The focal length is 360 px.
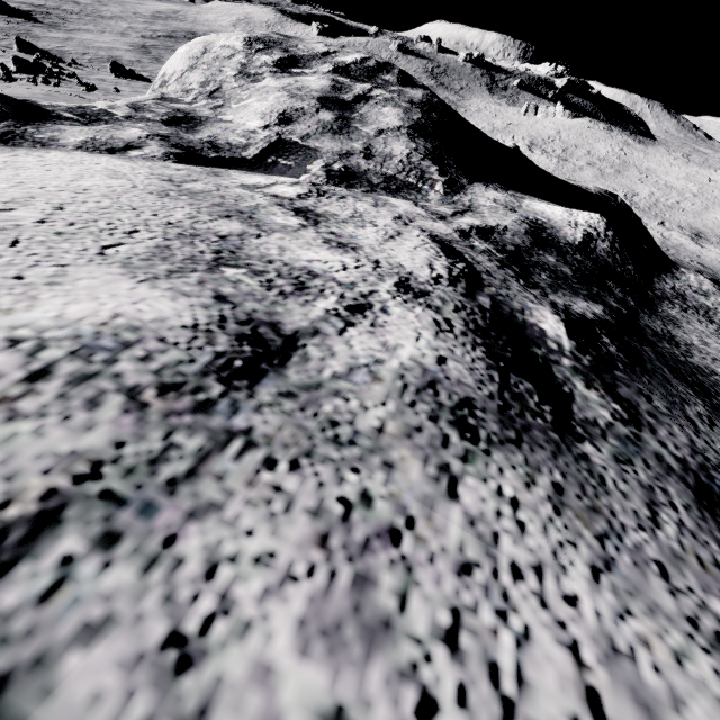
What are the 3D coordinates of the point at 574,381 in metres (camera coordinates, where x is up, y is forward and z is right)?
(-0.07, 1.19, 0.71)

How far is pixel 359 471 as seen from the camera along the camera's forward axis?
72 cm

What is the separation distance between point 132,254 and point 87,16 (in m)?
108

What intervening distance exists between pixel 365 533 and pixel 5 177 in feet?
6.83

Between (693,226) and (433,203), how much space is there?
4722cm

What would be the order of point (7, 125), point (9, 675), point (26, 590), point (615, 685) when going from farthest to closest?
point (7, 125)
point (615, 685)
point (26, 590)
point (9, 675)

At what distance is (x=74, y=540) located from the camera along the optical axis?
51cm

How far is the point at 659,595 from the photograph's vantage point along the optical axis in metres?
0.68

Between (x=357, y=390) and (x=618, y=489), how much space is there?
2.25 ft

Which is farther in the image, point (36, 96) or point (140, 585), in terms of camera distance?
point (36, 96)

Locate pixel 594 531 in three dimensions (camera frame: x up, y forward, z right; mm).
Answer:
(-361, 757, 493)

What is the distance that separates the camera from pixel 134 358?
0.78 m

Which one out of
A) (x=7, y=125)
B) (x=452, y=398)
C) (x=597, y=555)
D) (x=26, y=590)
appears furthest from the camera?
(x=7, y=125)

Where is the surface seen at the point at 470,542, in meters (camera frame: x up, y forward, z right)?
(-0.33, 0.66, 0.20)

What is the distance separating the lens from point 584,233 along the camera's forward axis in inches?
113

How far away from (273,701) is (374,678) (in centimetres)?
13

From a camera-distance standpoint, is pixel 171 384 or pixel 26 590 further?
pixel 171 384

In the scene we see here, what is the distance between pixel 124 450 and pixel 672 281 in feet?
12.1

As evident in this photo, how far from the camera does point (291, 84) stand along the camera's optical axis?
4.07 meters

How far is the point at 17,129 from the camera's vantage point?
8.23 ft

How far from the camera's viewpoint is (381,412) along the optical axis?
0.85m

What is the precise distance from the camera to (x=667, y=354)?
169cm
